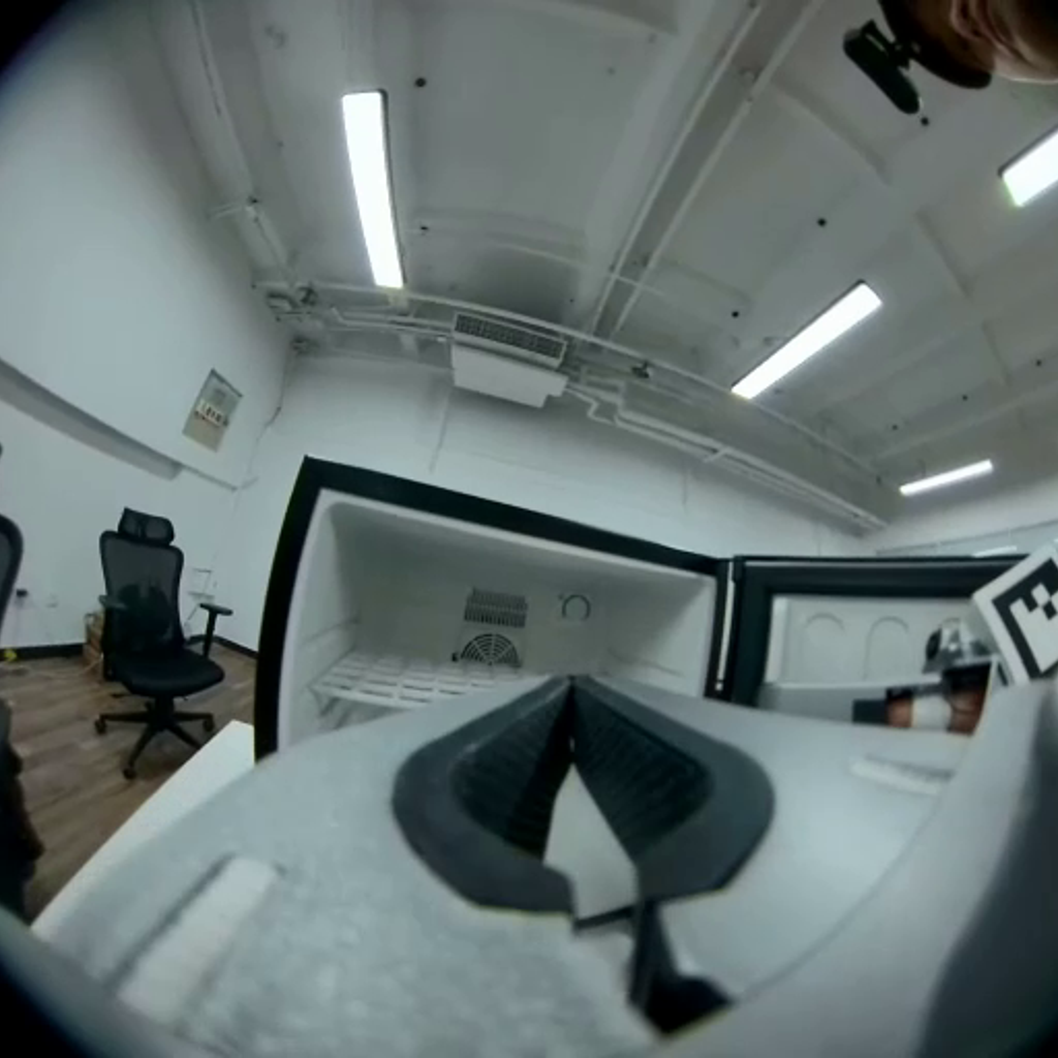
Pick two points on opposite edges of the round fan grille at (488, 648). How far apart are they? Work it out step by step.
Physical span ≈ 7.8 cm
Endpoints: (464, 646), (517, 652)
Apparent span = √((517 - 464)² + (652 - 646)²) = 53 px
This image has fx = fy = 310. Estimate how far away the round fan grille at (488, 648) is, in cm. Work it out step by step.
Distance from the camera = focal length × physical span / apparent span = 310 × 7.8 / 53 = 45.6 cm
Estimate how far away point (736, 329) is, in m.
2.239
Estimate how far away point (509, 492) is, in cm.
279.1
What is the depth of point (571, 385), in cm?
257.7
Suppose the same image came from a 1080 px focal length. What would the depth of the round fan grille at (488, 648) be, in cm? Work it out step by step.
Distance from the camera = focal length × physical span / apparent span = 1080 × 7.8 / 53 = 158.9 cm
